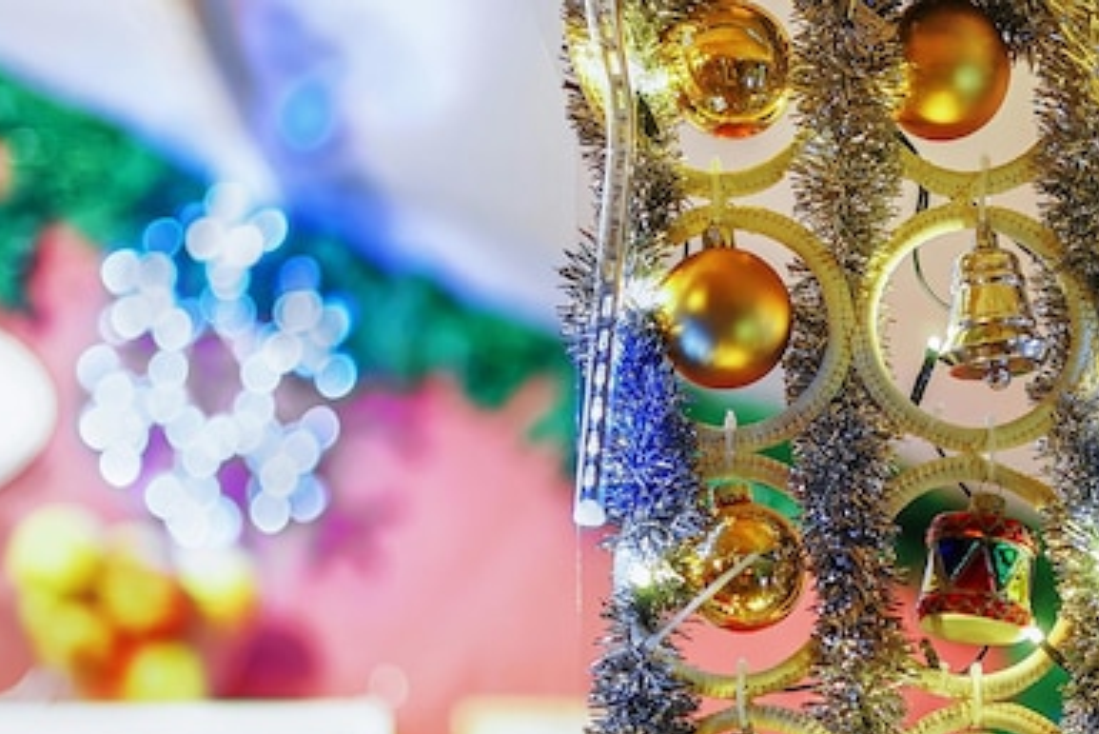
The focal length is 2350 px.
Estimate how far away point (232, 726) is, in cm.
151.2
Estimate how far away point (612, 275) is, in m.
1.052
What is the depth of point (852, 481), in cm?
107.8
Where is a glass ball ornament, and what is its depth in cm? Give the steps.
Pixel: (723, 315)
Opposite edges: (712, 229), (735, 386)
Apparent size = sqrt((735 - 712)^2 + (386 - 229)^2) = 159 px
Real size ≈ 7.1 cm
Depth = focal length * real size / apparent size = 2350 * 7.1 / 159 = 104.9 cm
